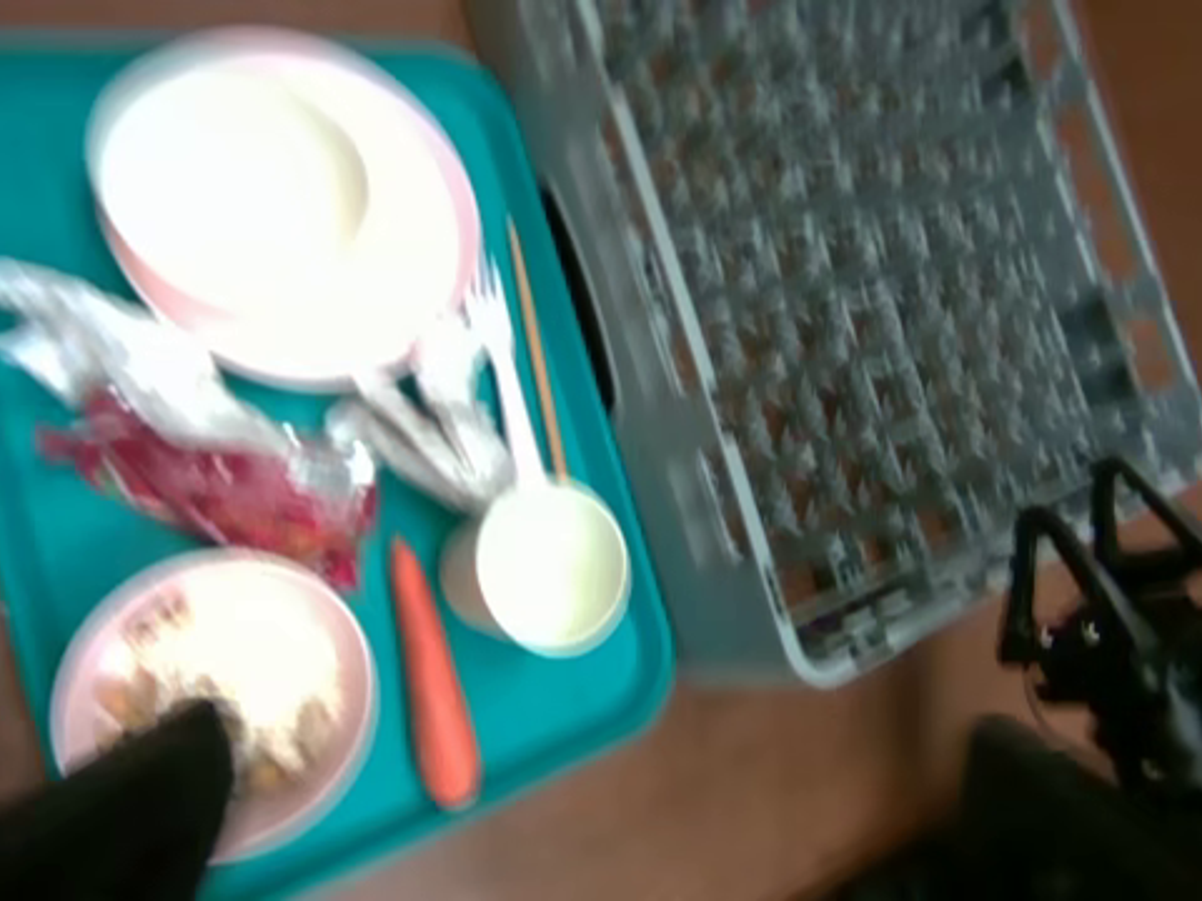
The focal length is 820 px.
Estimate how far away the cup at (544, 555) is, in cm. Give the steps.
Physical size ≈ 7.7 cm
Endpoints: (509, 639), (575, 485)
Size in pixels = √((575 − 509)² + (639 − 485)²) = 168 px
Depth = focal length × physical size ÷ size in pixels = 820 × 7.7 ÷ 168 = 37.6 cm
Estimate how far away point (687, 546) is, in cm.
45.4
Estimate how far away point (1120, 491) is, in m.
0.450
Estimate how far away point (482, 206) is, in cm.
48.1
